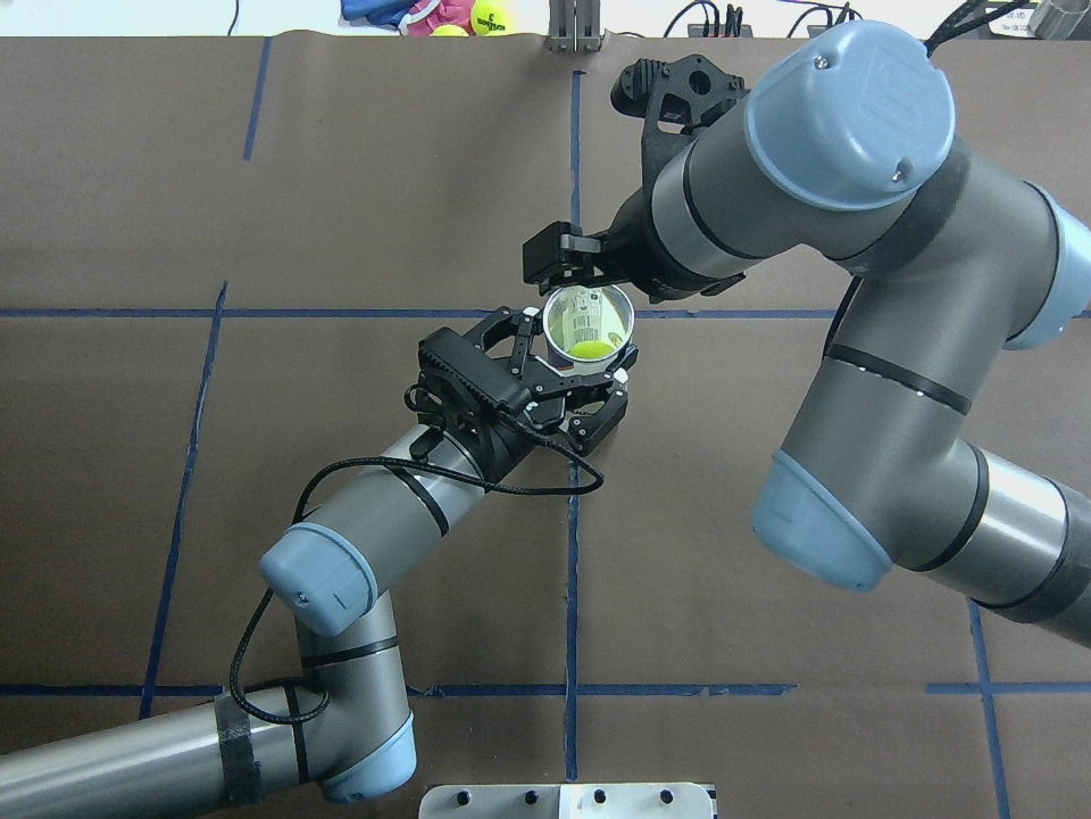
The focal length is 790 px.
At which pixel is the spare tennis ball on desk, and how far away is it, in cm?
(486, 17), 112.2 cm
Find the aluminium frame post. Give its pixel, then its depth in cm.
(574, 27), 99.2 cm
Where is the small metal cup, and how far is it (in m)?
(1051, 18), 1.078 m
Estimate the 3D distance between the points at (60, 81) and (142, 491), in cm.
57.3
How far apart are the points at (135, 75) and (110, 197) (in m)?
0.193
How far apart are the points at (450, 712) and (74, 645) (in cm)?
36.9
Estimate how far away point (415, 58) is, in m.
1.026
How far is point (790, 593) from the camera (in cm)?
79.0
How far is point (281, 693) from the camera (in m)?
0.594
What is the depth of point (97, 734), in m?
0.550
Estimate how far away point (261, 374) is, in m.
0.865
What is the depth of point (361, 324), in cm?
89.2
